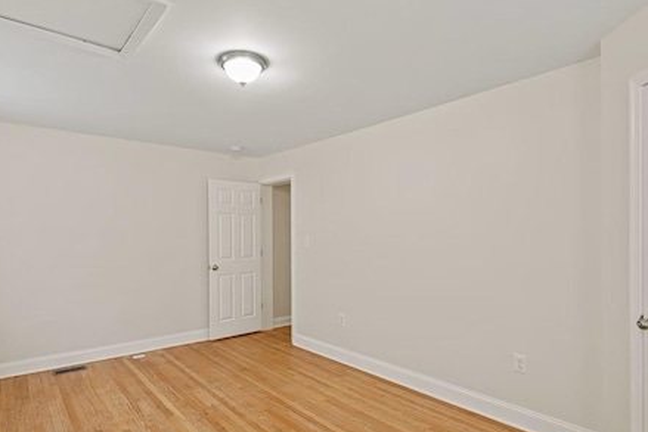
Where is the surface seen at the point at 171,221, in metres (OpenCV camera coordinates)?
(-1.89, 0.09, 4.71)

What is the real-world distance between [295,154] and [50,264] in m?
2.96

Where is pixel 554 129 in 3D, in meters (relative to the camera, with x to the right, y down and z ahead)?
(1.52, -0.56, 2.60)

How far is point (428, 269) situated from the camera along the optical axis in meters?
3.30

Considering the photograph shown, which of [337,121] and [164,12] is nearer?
[164,12]

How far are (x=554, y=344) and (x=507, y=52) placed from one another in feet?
6.19

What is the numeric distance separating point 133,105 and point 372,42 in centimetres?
212

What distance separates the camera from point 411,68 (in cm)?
259

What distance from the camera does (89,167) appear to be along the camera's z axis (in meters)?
4.15

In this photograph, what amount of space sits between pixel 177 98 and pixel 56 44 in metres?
0.95

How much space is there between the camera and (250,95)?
3074 millimetres

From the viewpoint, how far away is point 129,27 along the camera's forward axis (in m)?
2.06

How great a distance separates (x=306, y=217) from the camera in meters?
4.68

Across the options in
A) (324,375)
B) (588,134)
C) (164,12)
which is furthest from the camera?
(324,375)

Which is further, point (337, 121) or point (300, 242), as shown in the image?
point (300, 242)

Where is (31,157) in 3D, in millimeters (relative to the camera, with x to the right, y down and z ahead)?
(-2943, -581, 3833)

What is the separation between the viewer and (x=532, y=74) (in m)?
2.68

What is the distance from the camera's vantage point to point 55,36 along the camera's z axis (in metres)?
2.10

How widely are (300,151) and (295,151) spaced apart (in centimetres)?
9

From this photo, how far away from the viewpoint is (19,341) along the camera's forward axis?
3640mm

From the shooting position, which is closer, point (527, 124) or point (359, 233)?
point (527, 124)

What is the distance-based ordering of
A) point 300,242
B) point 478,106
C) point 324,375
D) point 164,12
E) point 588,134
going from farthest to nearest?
point 300,242
point 324,375
point 478,106
point 588,134
point 164,12

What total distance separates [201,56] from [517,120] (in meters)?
2.18
